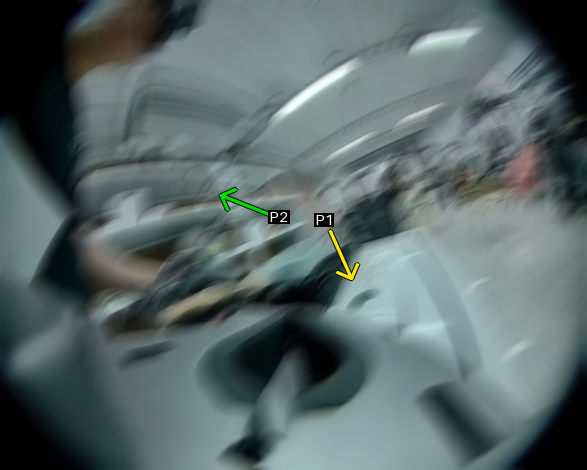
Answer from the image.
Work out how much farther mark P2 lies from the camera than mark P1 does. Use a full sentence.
The front-to-back separation from mark P1 back to mark P2 is 1.6m.
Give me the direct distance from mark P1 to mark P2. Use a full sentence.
From mark P1 to mark P2 it is 2.1m.
